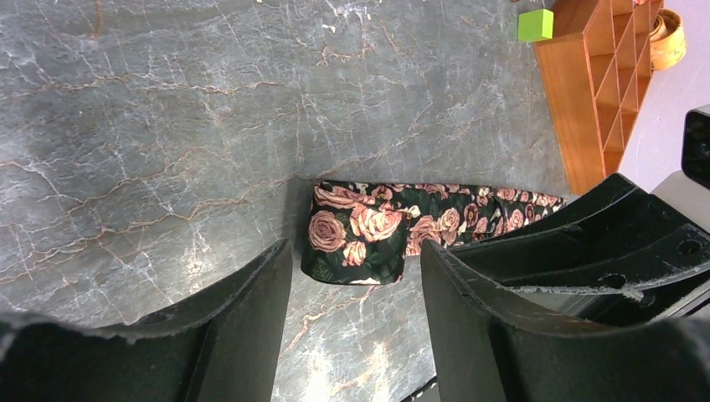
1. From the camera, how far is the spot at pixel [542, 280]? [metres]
0.180 metres
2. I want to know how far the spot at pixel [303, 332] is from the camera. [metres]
0.227 metres
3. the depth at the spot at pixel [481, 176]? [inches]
13.7 inches
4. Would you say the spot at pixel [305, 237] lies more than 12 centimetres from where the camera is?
yes
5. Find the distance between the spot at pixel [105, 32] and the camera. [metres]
0.138 metres
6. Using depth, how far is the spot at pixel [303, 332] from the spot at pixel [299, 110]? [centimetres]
13.5 centimetres
